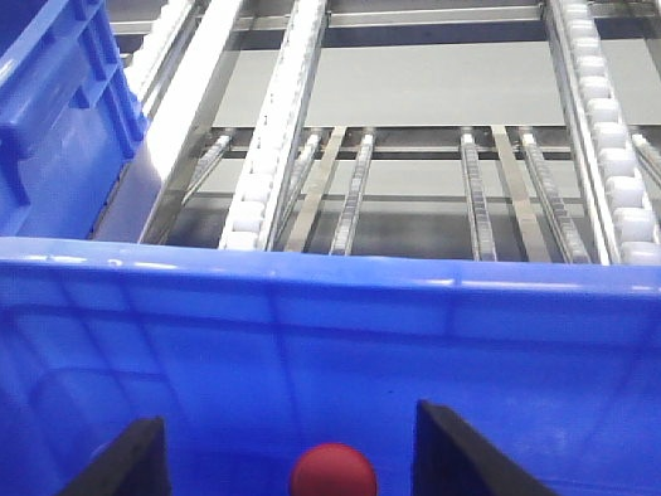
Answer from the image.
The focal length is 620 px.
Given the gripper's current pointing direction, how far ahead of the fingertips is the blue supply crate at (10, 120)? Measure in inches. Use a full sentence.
The gripper's remaining advance to be level with the blue supply crate at (10, 120) is 11.3 in.

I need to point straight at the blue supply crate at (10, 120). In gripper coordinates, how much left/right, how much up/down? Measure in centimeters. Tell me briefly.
Shift 16.4 cm left and 3.4 cm up.

